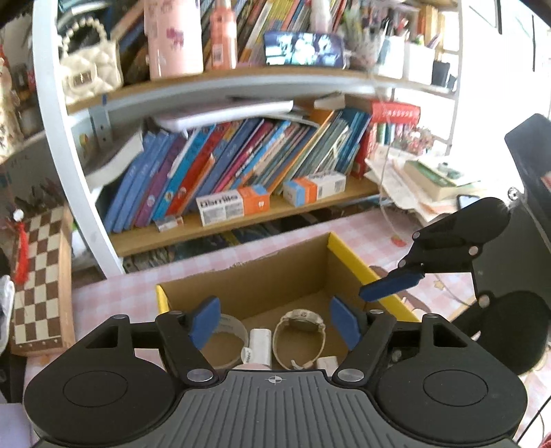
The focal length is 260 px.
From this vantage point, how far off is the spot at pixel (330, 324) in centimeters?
36.1
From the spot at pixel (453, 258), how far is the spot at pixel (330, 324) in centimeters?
25.1
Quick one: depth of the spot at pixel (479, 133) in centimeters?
56.7
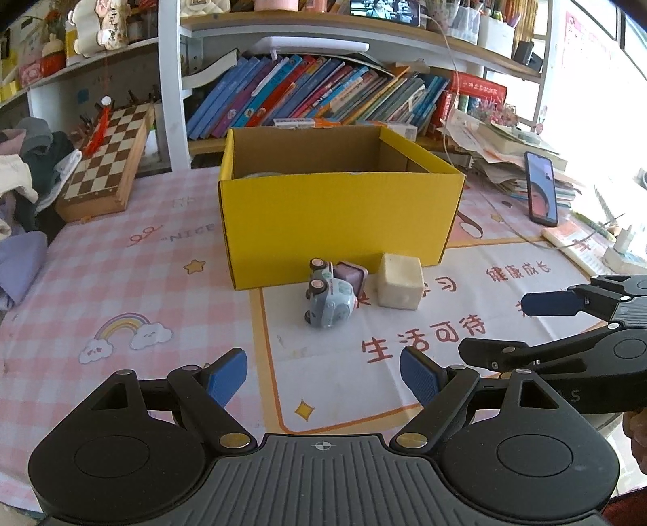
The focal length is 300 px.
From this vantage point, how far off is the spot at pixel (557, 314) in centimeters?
17.8
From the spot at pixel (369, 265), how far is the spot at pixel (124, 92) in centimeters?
86.5
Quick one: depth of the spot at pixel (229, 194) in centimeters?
23.0
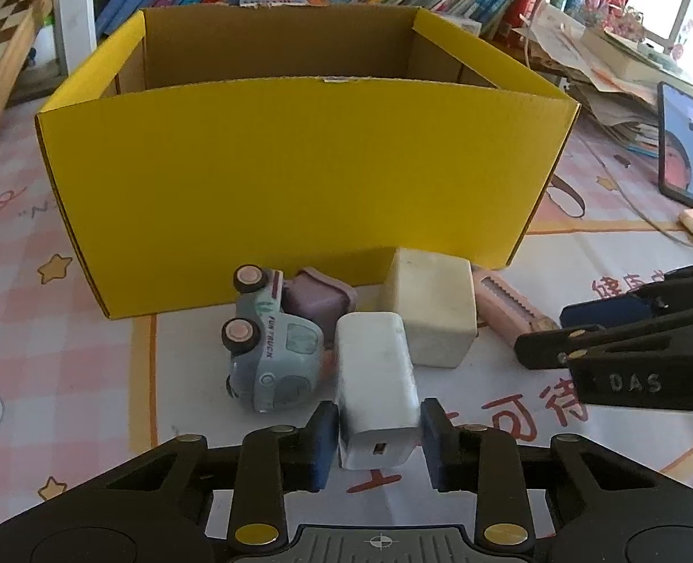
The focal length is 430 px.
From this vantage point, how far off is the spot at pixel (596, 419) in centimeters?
18.7
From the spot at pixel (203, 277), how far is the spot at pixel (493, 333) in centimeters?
15.5
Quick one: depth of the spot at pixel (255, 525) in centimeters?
6.1
